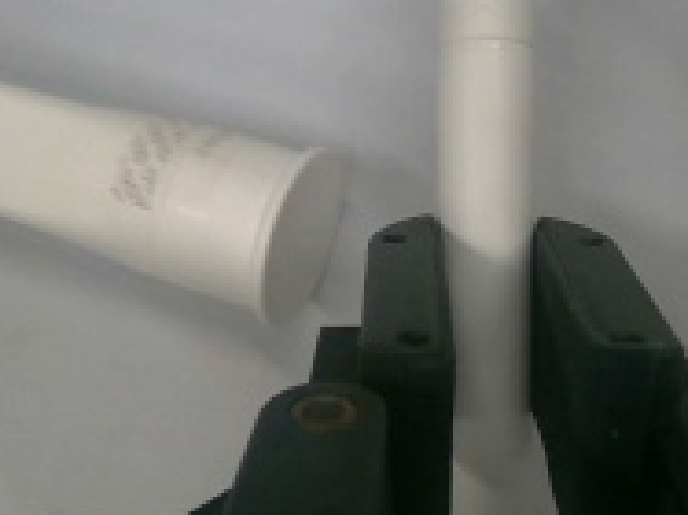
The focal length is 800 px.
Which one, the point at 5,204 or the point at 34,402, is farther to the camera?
the point at 34,402

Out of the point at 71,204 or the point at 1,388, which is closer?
the point at 71,204

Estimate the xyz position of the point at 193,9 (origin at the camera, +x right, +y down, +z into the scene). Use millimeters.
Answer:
(-26, -43, 138)

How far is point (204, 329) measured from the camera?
135 millimetres

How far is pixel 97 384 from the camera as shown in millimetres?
139

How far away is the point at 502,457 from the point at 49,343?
8.6 cm

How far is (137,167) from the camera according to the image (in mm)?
114

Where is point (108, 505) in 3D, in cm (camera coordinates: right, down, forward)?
(-3.9, 4.1, 13.7)

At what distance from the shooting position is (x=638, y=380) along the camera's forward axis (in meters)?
0.07

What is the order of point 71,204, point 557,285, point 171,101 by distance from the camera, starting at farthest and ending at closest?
point 171,101, point 71,204, point 557,285

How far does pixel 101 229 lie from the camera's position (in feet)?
0.38

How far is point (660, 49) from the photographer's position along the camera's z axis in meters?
0.12

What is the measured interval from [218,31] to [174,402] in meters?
0.06

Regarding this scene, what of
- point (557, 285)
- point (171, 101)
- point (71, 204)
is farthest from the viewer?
point (171, 101)

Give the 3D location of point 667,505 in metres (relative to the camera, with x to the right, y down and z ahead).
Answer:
(0.028, 0.022, 0.069)

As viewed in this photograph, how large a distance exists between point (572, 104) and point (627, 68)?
0.40 inches

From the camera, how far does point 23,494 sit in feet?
0.46

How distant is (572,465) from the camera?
73mm

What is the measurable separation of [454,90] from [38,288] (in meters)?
0.09

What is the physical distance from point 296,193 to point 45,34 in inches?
2.55

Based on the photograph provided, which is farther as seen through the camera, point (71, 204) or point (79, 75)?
point (79, 75)

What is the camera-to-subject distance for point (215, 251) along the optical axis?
0.11m
